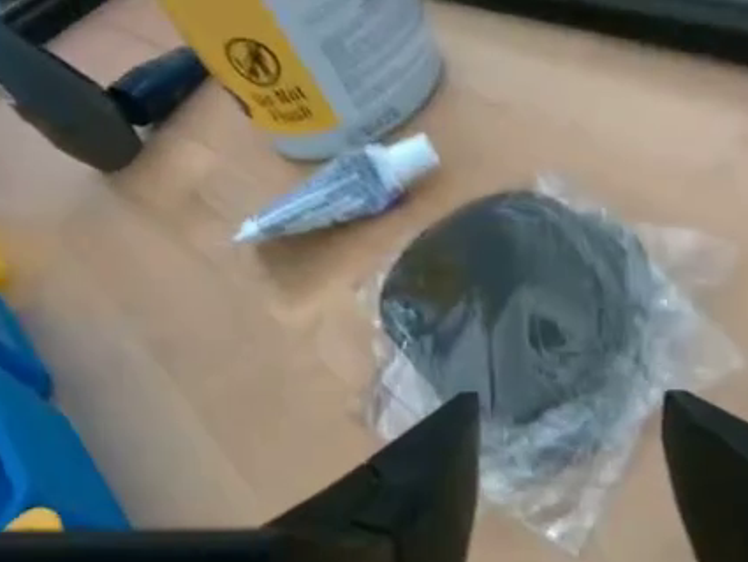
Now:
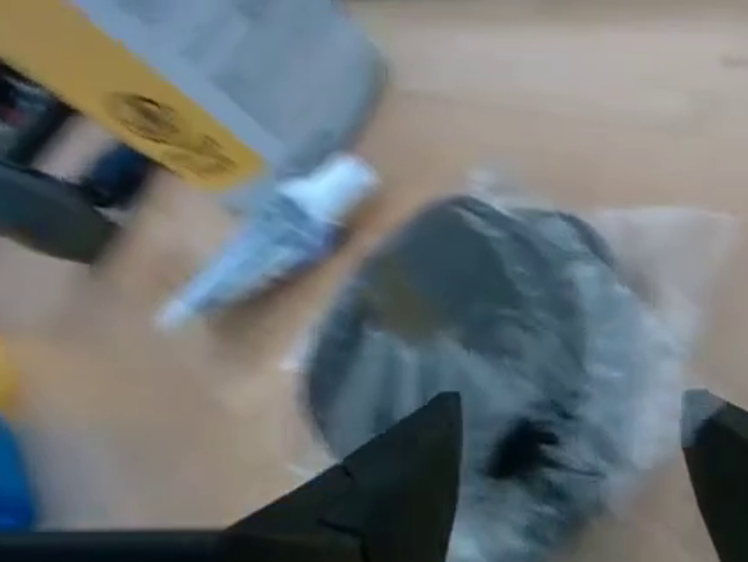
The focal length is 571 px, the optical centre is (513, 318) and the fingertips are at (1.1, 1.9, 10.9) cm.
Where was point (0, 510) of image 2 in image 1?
[17, 378]
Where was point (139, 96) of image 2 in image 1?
[260, 43]
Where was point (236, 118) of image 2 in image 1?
[329, 81]
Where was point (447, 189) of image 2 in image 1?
[499, 180]
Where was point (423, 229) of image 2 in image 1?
[489, 212]
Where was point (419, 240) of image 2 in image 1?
[486, 221]
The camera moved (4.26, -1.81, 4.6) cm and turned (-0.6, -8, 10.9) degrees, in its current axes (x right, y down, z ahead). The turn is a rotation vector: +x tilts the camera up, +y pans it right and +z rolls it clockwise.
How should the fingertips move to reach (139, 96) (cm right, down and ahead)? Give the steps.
In image 1: (260, 43)
Lens distortion: small
With the camera's turn undone = (260, 43) rotated by (0.6, 8, -10.9) degrees = (305, 94)
Parallax in x = 305 − 139 = 166 px
Pixels from centre = 305 − 513 = -208 px
Depth = (focal length × move right − pixels from centre × move ahead) ÷ parallax = (571 × 4.26 − (-208) × 4.6) ÷ 166 = (2432.46 − (-956.8)) ÷ 166 = 3389.26 ÷ 166 = 20.4 cm
Right of the camera ≈ -13.5 cm
Down from the camera ≈ -8.0 cm
From the fingertips = (right, down, depth) − fingertips = (-13.5, -8.0, 20.4) − (1.1, 1.9, 10.9) = (-14.6, -9.9, 9.5) cm
Between the fingers? no
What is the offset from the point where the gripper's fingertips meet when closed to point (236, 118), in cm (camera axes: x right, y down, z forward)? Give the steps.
In image 1: (329, 81)
Lens distortion: small
With the camera's turn undone = (329, 81) rotated by (0.6, 8, -10.9) degrees = (373, 114)
Parallax in x = 373 − 236 = 137 px
Pixels from centre = 373 − 513 = -140 px
Depth = (focal length × move right − pixels from centre × move ahead) ÷ parallax = (571 × 4.26 − (-140) × 4.6) ÷ 137 = (2432.46 − (-644)) ÷ 137 = 3076.46 ÷ 137 = 22.5 cm
Right of the camera = (x − centre x) × depth ÷ focal length = (236 − 513) × 22.5 ÷ 571 = -10.9 cm
Down from the camera = (y − centre y) × depth ÷ focal length = (118 − 318) × 22.5 ÷ 571 = -7.9 cm
From the fingertips = (right, down, depth) − fingertips = (-10.9, -7.9, 22.5) − (1.1, 1.9, 10.9) = (-12.0, -9.8, 11.6) cm
Between the fingers? no
